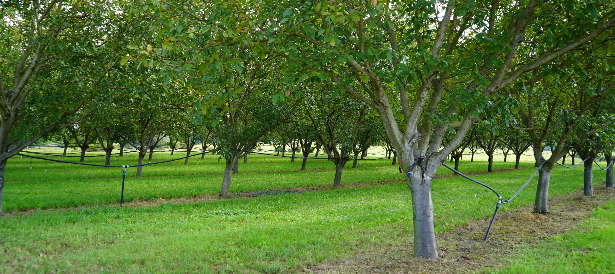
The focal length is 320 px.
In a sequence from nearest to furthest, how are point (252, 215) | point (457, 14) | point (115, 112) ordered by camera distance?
point (457, 14) < point (252, 215) < point (115, 112)

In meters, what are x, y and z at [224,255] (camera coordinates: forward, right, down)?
(5.27, -1.36, 1.95)

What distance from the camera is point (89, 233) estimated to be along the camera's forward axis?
6.50 m

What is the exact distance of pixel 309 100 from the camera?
12.0 meters

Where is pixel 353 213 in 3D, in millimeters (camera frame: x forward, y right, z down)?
(9156, 1317, 2178)

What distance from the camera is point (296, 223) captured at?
7.82 m

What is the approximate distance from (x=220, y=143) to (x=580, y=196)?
502 inches

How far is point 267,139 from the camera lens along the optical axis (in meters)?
16.5

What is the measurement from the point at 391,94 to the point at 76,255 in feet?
21.4

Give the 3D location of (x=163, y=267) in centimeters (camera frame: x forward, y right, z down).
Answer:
(473, -212, 192)

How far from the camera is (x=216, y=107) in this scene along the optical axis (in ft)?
14.4

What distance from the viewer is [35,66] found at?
802cm

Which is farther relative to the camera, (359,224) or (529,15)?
(359,224)

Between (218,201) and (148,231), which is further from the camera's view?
(218,201)

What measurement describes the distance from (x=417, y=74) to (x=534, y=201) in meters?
8.87

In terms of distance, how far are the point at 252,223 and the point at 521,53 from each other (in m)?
7.24

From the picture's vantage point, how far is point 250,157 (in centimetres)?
3812

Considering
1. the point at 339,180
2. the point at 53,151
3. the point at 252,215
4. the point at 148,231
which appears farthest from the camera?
the point at 53,151

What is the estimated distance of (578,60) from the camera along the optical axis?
517 cm

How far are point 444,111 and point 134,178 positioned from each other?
16219mm

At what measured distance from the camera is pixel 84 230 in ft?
22.1

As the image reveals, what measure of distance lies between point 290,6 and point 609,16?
4.47 m

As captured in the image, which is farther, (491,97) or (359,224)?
(359,224)
